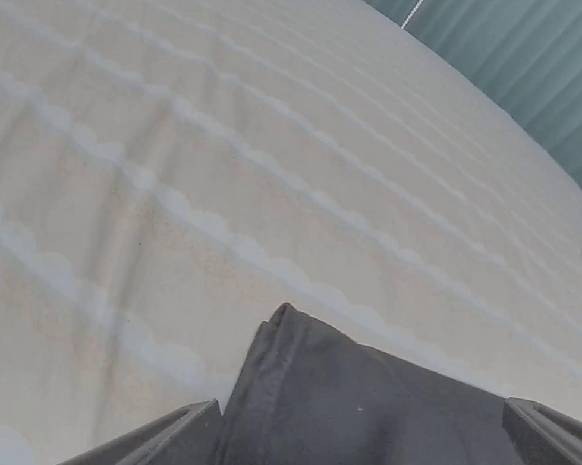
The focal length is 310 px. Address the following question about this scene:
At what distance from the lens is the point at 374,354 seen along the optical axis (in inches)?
6.27

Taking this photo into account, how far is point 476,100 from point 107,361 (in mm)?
1043

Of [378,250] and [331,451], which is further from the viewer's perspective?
[378,250]

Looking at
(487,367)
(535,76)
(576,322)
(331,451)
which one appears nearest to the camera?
(331,451)

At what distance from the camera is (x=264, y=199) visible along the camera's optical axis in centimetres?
21.7

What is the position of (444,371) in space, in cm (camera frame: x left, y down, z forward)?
(-10.3, 9.6, 18.1)

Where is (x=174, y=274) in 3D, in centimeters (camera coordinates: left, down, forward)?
(6.3, 2.1, 16.4)

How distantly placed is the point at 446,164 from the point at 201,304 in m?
0.359

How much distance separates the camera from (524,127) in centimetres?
121.7

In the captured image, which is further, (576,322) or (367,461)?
(576,322)

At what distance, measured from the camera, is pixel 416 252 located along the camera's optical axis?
24.4 cm

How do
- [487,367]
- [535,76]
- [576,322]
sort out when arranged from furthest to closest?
1. [535,76]
2. [576,322]
3. [487,367]

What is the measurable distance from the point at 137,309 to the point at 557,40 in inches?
66.70

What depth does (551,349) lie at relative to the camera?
0.779 feet

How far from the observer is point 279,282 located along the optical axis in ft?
0.599

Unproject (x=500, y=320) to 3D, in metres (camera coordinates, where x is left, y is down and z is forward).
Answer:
(-0.191, 0.081, 0.233)

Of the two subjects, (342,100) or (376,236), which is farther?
(342,100)

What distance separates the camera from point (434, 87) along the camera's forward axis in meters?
0.625

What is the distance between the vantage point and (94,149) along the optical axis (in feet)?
0.615

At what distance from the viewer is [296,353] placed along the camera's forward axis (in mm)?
145

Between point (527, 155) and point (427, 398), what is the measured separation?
0.871 meters

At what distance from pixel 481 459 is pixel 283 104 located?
337 mm

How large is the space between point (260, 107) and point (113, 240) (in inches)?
7.10
